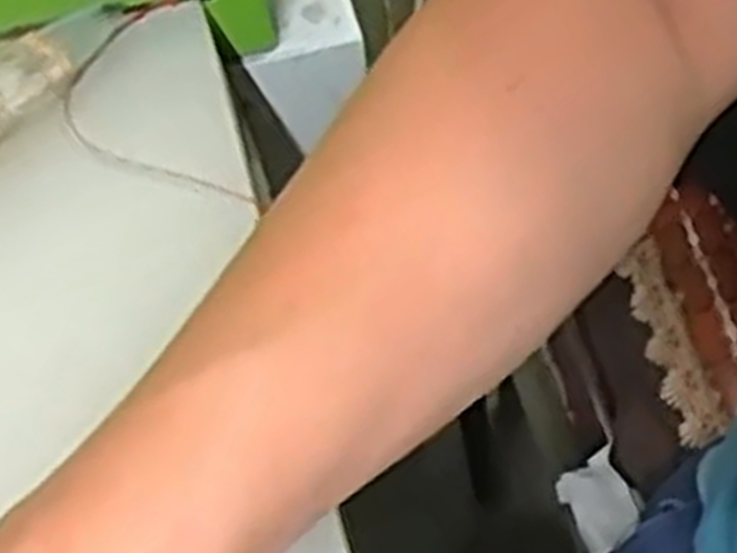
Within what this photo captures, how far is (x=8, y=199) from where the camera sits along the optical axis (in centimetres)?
43.2

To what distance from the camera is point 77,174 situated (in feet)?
1.418

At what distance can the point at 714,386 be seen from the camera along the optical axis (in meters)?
0.631

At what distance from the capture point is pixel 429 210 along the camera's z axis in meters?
0.321

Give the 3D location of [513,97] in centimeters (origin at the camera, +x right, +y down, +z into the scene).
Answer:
(3.8, -4.6, 33.2)

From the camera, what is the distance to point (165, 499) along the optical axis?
278mm

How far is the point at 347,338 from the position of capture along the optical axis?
306mm

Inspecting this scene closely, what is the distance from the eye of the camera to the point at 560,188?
0.337 metres

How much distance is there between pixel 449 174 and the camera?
32.4cm

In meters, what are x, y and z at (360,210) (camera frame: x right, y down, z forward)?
(-0.001, -0.016, 0.323)

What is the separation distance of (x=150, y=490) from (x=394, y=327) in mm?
71

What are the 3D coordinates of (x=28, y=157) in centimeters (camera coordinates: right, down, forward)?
(-10.7, -3.7, 43.7)

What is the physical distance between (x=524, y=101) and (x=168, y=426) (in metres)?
0.123

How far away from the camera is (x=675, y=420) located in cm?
63.3
